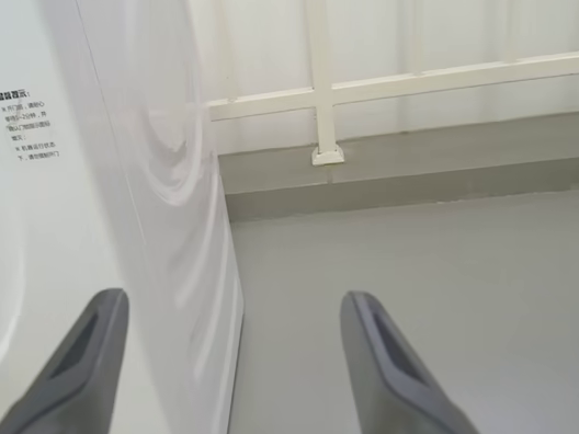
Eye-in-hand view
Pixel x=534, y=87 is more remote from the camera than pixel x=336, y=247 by 0.278 metres.
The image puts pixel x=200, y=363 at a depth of 0.582 metres.
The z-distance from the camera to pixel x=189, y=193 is 0.614 metres.
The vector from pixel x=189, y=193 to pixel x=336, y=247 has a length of 0.567 metres.
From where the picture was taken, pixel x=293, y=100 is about 1.296 metres away.
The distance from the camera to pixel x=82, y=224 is 0.371 metres.
